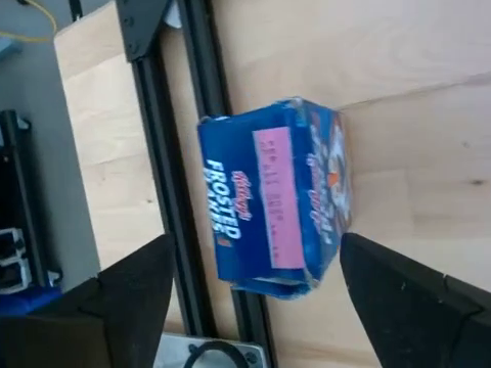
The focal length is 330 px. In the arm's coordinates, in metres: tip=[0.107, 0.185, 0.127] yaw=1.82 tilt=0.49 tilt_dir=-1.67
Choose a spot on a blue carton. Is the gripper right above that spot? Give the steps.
Blue carton: pixel (273, 194)
Going straight down, the gripper lands at: (274, 228)
Offset right in the picture ≈ -0.002 m
Offset up in the picture ≈ 0.014 m
Picture right, in the arm's axes = (cos(yaw), sin(yaw)) = (cos(1.82), sin(1.82)) = (-0.247, 0.969)
Picture up, in the arm's axes = (-sin(yaw), cos(yaw)) = (-0.969, -0.247)
Move = offset right × picture right + offset up × picture up = -0.002 × (-0.247, 0.969) + 0.014 × (-0.969, -0.247) = (-0.013, -0.005) m
New position = tip + move = (0.107, 0.185) + (-0.013, -0.005) = (0.094, 0.180) m
Distance to move = √((-0.013)² + (-0.005)²) = 0.014 m
Lined up (within 0.02 m)? 0.014 < 0.02, so yes
